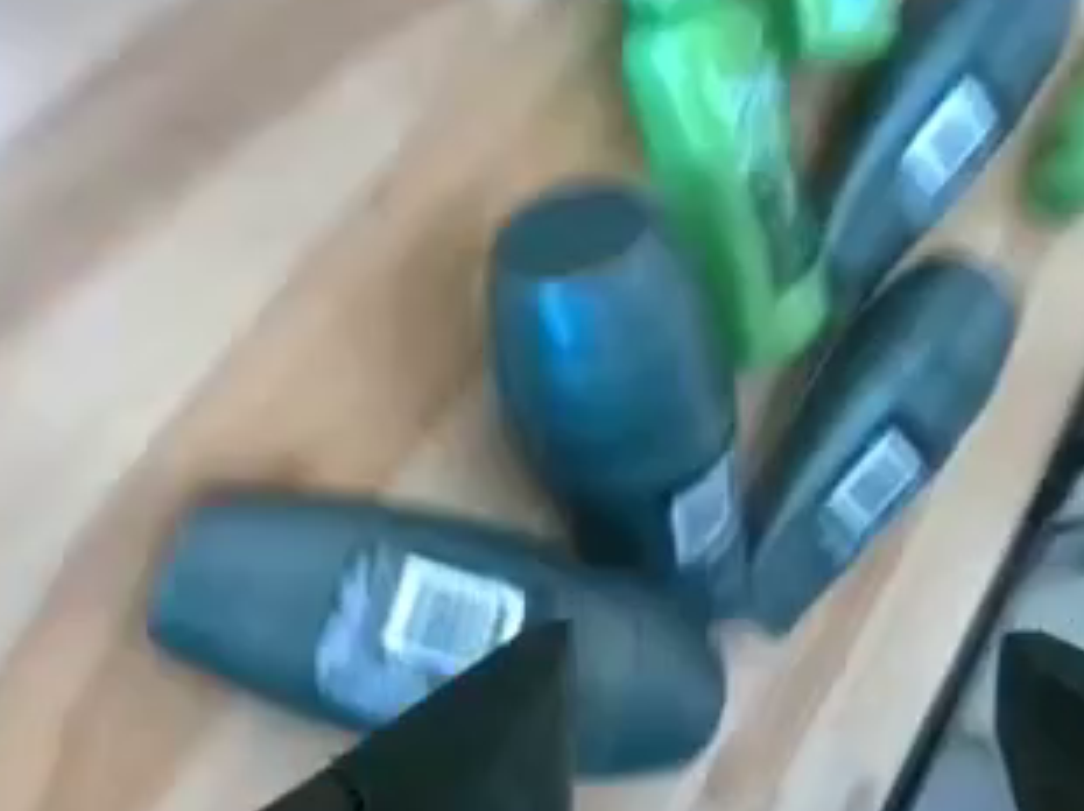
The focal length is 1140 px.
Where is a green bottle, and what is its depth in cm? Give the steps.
Location: (704, 82)
Endpoints: (647, 159), (788, 119)
Apparent size = √((788 - 647)² + (159 - 119)²) = 147 px
Physical size ≈ 3.2 cm
Depth = focal length · physical size / apparent size = 1140 · 3.2 / 147 = 24.8 cm
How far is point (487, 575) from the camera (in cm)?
19.7
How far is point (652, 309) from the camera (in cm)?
21.2
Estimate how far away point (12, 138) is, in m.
0.163
